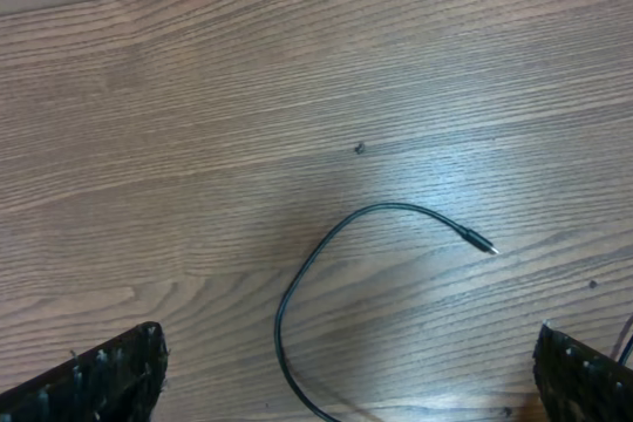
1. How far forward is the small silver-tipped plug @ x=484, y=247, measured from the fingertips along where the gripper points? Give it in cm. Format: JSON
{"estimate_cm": 19.4}
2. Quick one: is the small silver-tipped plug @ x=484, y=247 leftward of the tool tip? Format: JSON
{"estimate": false}
